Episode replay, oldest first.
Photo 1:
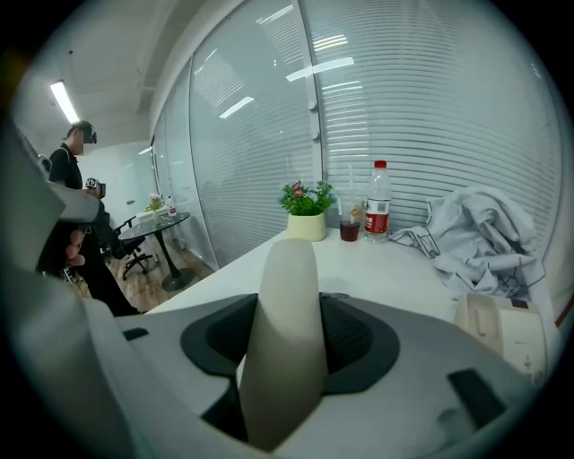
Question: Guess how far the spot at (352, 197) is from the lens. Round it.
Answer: The camera sees the spot at (352, 197) at a depth of 13 inches.

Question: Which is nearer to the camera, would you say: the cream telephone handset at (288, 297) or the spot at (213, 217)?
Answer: In the depth comparison of the cream telephone handset at (288, 297) and the spot at (213, 217), the closer one is the cream telephone handset at (288, 297).

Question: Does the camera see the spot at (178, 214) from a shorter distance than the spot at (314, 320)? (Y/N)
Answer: N

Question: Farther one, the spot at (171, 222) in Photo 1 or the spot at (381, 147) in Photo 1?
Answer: Of the spot at (171, 222) in Photo 1 and the spot at (381, 147) in Photo 1, the more distant from the viewpoint is the spot at (171, 222) in Photo 1.

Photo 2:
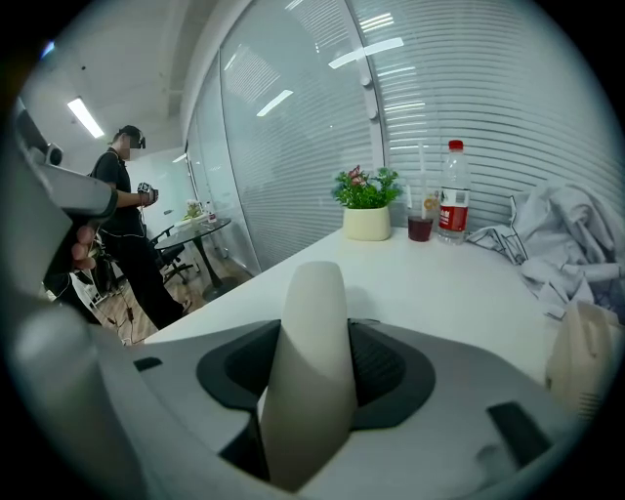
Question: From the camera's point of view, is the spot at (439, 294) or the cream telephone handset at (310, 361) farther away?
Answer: Looking at the cream telephone handset at (310, 361) and the spot at (439, 294), the one further back is the spot at (439, 294).

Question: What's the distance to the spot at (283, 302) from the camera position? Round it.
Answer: The depth of the spot at (283, 302) is 8 inches.

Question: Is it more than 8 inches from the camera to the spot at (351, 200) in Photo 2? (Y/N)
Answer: Y

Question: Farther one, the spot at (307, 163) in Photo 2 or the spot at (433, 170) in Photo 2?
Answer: As for the spot at (307, 163) in Photo 2 and the spot at (433, 170) in Photo 2, the farther away is the spot at (307, 163) in Photo 2.

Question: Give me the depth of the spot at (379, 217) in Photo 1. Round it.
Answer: The camera sees the spot at (379, 217) in Photo 1 at a depth of 12 inches.

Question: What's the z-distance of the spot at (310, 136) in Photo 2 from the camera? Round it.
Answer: The spot at (310, 136) in Photo 2 is at a depth of 19 inches.

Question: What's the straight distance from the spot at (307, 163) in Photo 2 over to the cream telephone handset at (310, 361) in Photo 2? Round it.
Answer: The direct distance between the spot at (307, 163) in Photo 2 and the cream telephone handset at (310, 361) in Photo 2 works out to 25 inches.

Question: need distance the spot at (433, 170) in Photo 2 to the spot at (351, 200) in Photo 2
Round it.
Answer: A straight line from the spot at (433, 170) in Photo 2 to the spot at (351, 200) in Photo 2 would be 10 inches long.

